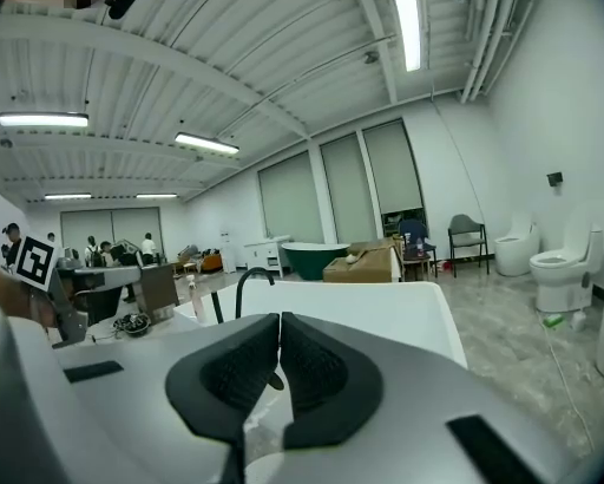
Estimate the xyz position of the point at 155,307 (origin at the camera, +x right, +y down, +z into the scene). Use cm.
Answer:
(-195.0, 93.7, 190.1)

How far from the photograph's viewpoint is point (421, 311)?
0.729 meters

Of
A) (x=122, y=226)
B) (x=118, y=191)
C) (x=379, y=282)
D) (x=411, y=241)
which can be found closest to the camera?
(x=379, y=282)

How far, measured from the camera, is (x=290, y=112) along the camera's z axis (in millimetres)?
2586

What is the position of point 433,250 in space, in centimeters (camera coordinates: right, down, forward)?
(183.2, 15.1, 222.9)

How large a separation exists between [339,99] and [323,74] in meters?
0.666

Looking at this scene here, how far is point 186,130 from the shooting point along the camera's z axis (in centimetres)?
229.7

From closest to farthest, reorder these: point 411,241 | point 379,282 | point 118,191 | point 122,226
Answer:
point 379,282 < point 411,241 < point 118,191 < point 122,226

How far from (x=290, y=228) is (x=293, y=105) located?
8.210ft

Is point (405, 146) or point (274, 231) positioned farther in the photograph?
point (274, 231)

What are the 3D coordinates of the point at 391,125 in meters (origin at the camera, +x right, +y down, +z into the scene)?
(1.660, -2.051, 2.696)

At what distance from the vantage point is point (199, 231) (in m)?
5.617

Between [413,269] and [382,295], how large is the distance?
2.012m

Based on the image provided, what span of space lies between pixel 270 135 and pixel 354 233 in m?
2.598

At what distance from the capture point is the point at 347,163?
324.0cm

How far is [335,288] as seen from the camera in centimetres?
112.7

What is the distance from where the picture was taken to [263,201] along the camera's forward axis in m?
4.330

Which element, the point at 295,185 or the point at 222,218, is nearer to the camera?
the point at 295,185

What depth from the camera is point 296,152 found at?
11.830 feet

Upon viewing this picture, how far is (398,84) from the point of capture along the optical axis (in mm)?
1995

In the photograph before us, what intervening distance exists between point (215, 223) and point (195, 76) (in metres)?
4.549

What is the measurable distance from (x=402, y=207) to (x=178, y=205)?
19.756 ft

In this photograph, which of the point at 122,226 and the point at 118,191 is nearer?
the point at 118,191
